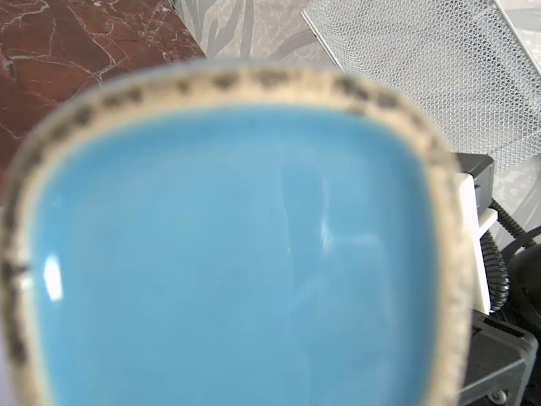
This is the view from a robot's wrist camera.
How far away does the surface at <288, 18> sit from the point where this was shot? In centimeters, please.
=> Looks like 61.3 cm.
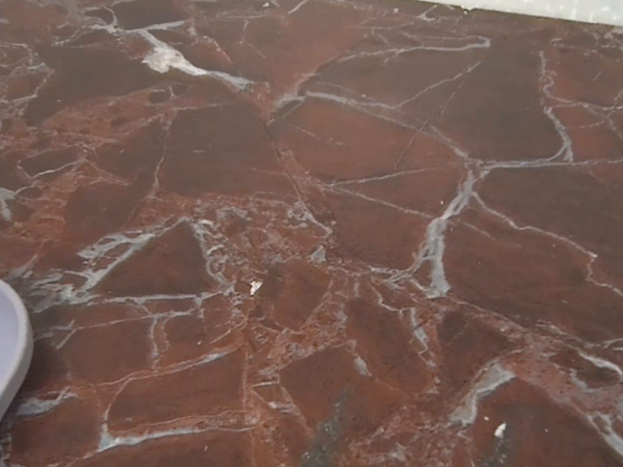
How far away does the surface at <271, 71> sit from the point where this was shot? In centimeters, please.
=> Looks like 32.6 cm.
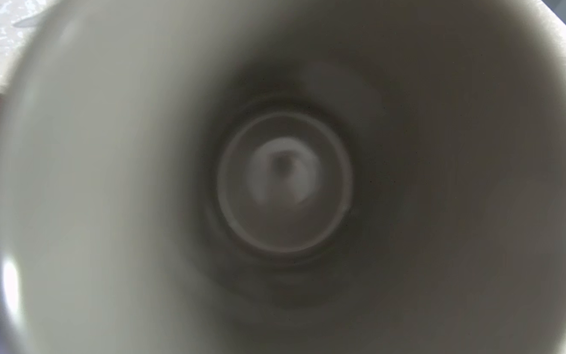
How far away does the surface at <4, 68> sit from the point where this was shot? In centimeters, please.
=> Looks like 49.0 cm.
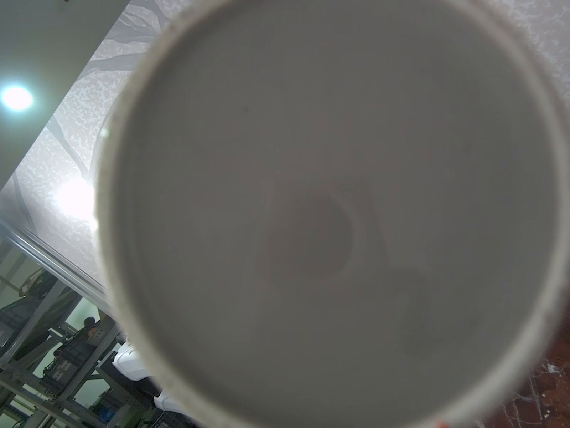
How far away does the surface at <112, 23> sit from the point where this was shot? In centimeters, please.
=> Looks like 61.7 cm.
